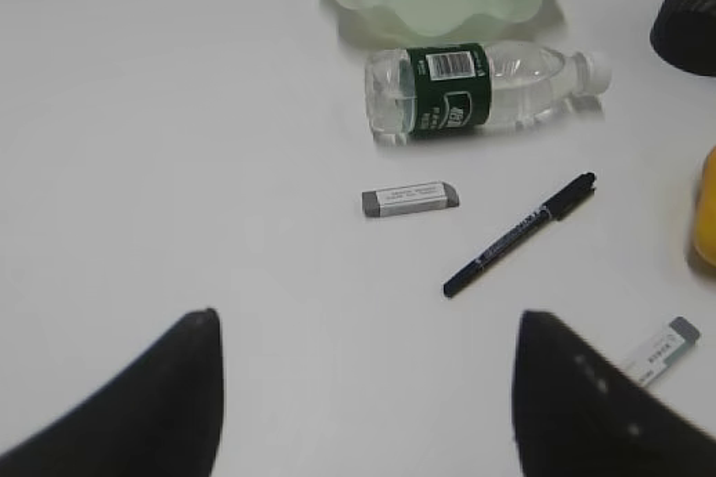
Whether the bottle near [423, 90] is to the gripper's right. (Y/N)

Y

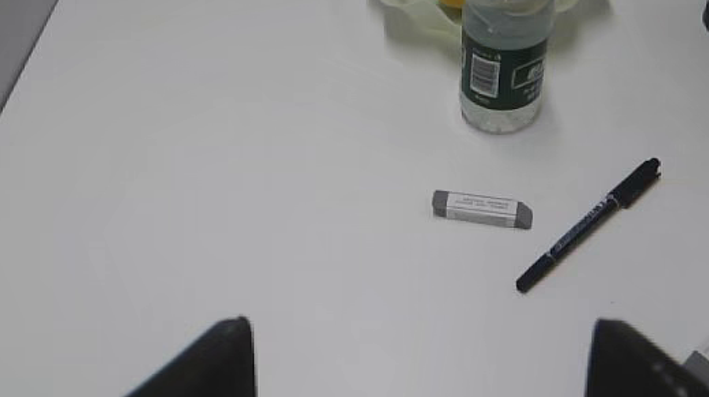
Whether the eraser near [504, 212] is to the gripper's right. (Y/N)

Y

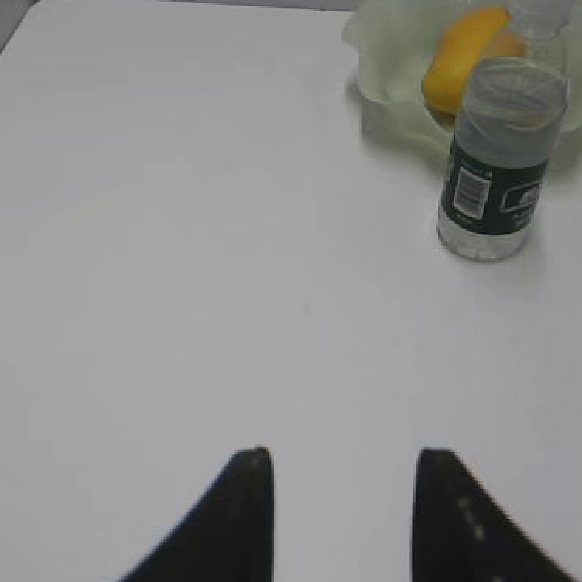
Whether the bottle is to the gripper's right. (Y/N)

Y

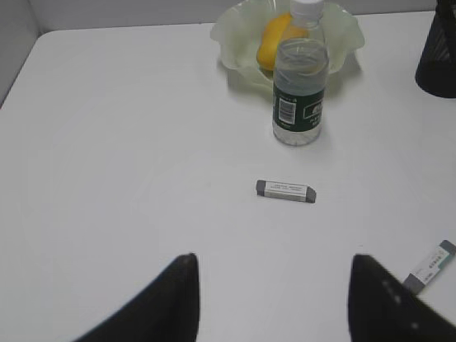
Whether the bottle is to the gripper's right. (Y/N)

Y

